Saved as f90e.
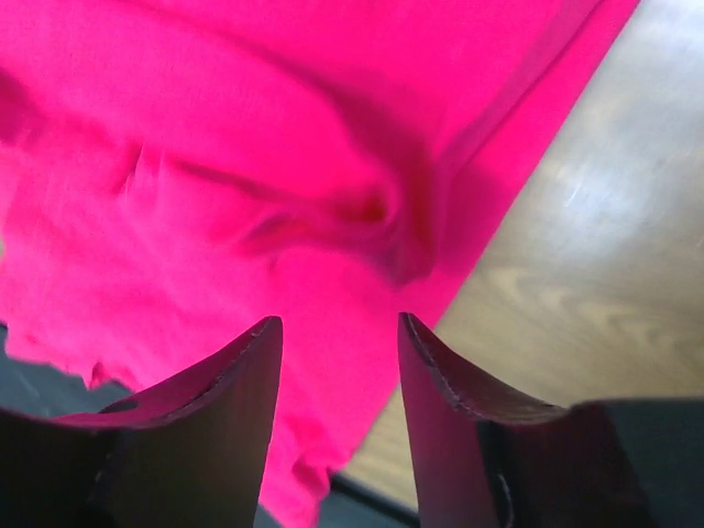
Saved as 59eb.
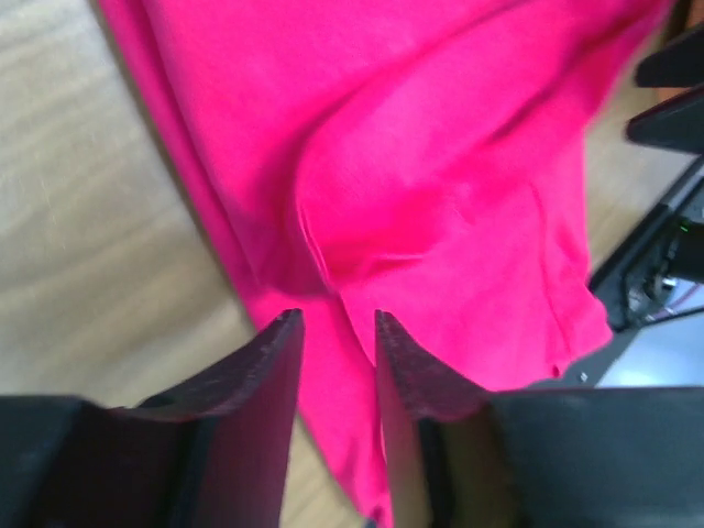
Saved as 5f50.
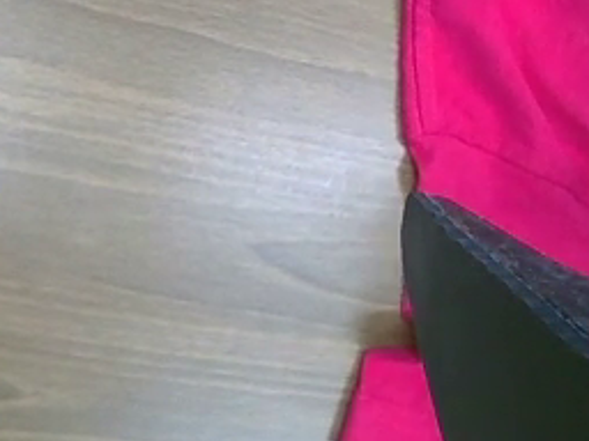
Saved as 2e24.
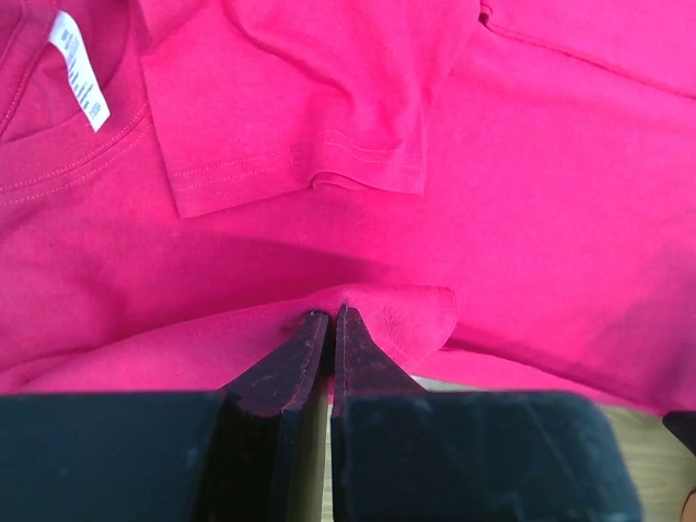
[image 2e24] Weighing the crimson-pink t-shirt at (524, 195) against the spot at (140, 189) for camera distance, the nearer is the spot at (140, 189).
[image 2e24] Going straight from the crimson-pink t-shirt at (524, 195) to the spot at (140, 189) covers 230 mm.
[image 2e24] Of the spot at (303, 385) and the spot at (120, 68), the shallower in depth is the spot at (303, 385).
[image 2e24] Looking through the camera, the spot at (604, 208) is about 303 mm away.
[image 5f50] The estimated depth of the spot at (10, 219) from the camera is 330 mm.
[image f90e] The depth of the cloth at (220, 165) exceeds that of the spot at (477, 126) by 33 mm.
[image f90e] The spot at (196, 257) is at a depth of 207 mm.
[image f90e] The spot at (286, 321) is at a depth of 218 mm.
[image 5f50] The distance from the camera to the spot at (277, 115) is 370 mm.
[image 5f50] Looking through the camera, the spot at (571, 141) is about 412 mm away.
